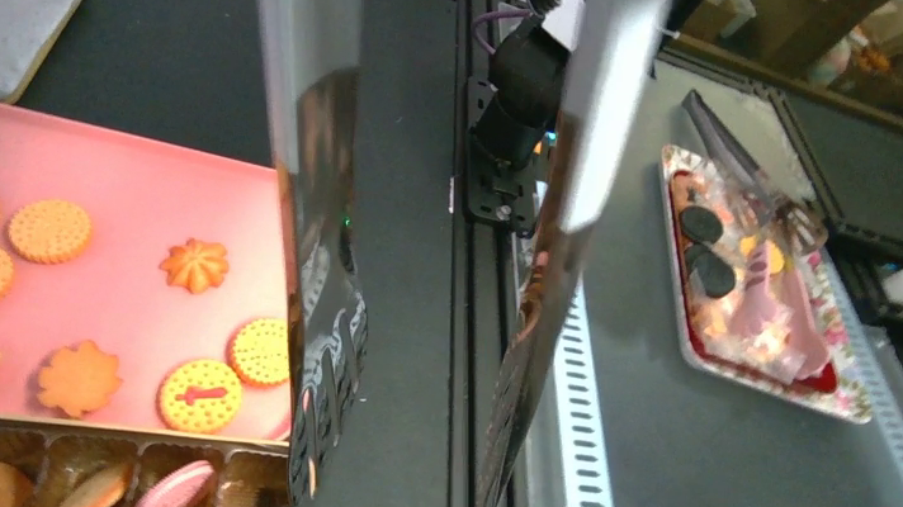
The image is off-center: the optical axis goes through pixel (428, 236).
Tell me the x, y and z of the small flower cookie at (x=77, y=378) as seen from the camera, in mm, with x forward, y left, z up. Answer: 318, 204, -83
